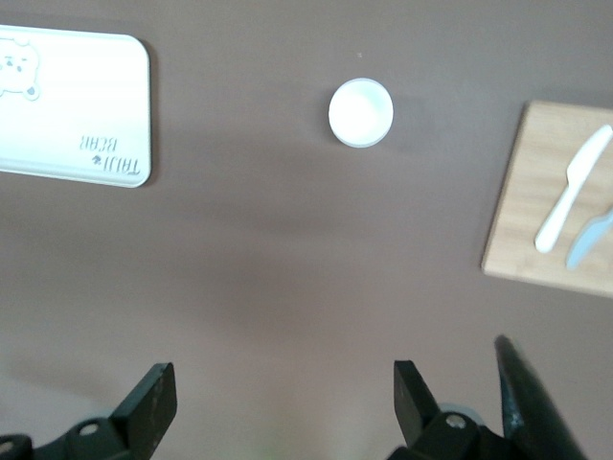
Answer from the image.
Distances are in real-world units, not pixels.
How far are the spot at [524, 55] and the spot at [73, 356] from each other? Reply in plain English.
Going straight from the spot at [524, 55] to the spot at [73, 356] covers 895 mm.
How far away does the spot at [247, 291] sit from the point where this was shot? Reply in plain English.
In this image, the depth of the spot at [247, 291] is roughly 614 mm.
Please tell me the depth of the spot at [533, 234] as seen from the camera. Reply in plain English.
From the viewpoint of this photo, the spot at [533, 234] is 517 mm away.
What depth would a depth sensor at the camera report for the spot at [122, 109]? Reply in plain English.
The z-distance from the camera to the spot at [122, 109] is 563 mm.
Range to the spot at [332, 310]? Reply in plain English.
Judging by eye, the spot at [332, 310] is 600 mm from the camera.
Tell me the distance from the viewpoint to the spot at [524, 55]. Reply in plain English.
Along the camera's viewing axis, the spot at [524, 55] is 471 mm out.
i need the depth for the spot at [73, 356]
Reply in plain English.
The camera is separated from the spot at [73, 356] by 703 mm.
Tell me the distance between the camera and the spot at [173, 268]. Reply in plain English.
The camera's distance to the spot at [173, 268] comes out to 623 mm.
